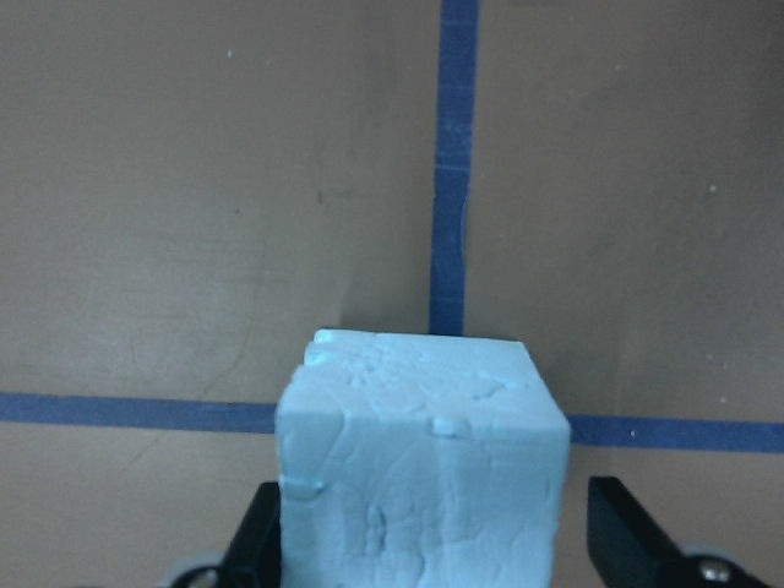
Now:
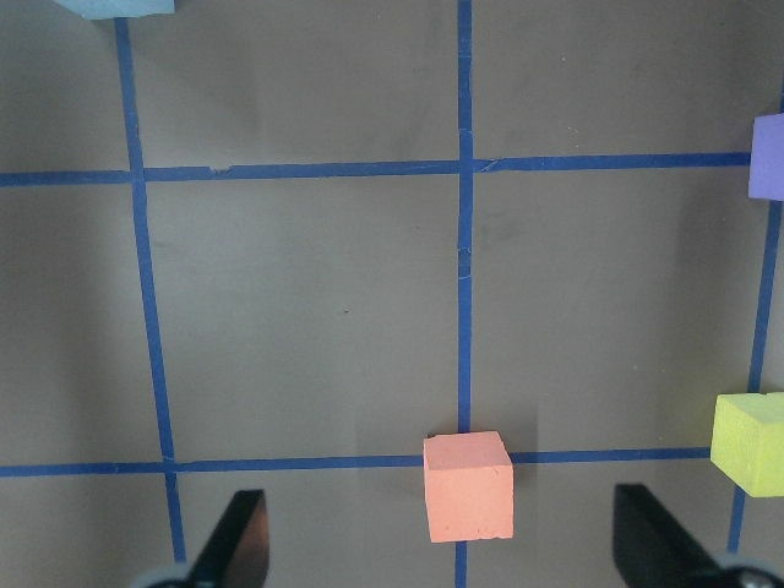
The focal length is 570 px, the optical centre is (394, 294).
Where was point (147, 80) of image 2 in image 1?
out of view
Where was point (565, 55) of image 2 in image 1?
[716, 180]
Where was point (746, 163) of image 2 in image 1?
out of view
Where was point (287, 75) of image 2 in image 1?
[3, 189]
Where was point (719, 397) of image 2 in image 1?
out of view
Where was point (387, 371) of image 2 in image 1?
out of view
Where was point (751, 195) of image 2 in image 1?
out of view
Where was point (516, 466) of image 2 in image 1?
out of view
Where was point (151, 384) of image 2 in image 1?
out of view
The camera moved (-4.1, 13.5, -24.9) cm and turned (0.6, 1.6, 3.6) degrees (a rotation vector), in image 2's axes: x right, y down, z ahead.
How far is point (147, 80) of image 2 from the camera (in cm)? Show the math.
Match in image 1: out of view, so can't triangulate
Estimated depth ≈ 40.7 cm
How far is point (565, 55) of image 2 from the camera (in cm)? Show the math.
Match in image 1: (716, 180)
Lens distortion: small
Without the rotation = (716, 180) rotated by (-0.6, -1.6, -3.6) degrees = (687, 169)
Disparity in x = 687 - 565 = 122 px
Pixels from centre = 687 - 394 = 293 px
Depth = (focal length · move right - pixels from centre · move ahead) / disparity = (570 · (-4.1) - 293 · (-24.9)) / 122 = (-2337 - (-7295.7)) / 122 = 4958.7 / 122 = 40.6 cm
